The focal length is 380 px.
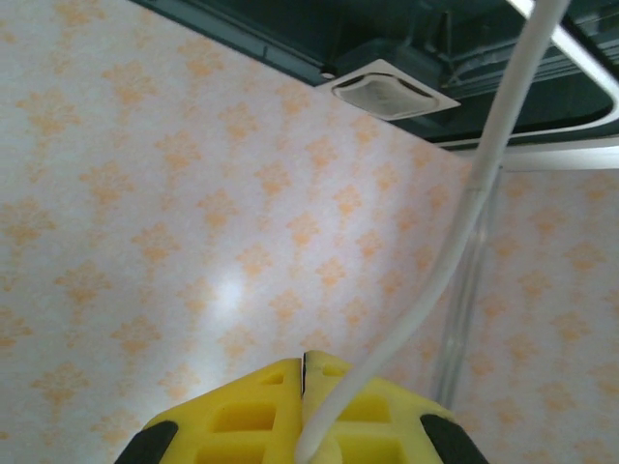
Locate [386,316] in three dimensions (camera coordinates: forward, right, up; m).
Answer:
(0.723, 0.155, -0.159)

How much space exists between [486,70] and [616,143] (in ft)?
3.48

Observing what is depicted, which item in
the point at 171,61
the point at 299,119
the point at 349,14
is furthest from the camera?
the point at 349,14

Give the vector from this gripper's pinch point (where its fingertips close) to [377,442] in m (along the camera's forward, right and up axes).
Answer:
(-0.035, 0.010, 0.002)

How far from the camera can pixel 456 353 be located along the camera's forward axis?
2.599 feet

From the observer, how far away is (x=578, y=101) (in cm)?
277.1

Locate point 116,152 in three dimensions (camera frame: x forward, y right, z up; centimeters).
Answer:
(45.7, -22.7, 9.8)

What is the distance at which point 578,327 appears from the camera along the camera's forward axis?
64.1 centimetres

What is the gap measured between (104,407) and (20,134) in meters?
0.34

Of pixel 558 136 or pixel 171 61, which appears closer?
pixel 171 61

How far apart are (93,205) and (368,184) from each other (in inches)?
16.63

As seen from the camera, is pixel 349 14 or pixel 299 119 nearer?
pixel 299 119

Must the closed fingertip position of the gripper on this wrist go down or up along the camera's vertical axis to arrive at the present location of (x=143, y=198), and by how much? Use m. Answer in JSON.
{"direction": "up", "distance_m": 0.078}

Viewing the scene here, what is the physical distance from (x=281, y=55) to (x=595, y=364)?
11.645 feet

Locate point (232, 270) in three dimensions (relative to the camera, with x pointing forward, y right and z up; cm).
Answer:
(55.2, -10.5, -5.4)

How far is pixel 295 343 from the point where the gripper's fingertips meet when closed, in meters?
0.55

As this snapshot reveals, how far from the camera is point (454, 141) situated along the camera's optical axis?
347.3cm

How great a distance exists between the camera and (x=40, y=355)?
0.44m

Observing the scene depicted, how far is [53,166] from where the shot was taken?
16.76 inches

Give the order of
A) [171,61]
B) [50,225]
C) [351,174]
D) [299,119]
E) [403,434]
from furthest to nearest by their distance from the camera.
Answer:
[351,174], [299,119], [171,61], [50,225], [403,434]

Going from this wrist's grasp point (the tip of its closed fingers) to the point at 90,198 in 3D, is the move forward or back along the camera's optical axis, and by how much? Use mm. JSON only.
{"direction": "forward", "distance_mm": 355}

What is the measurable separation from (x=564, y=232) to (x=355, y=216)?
38.5cm

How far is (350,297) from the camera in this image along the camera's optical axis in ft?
2.20

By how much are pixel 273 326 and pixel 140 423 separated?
223 mm

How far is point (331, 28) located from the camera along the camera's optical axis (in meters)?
3.43

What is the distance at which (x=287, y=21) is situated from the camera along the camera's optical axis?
330.6 centimetres
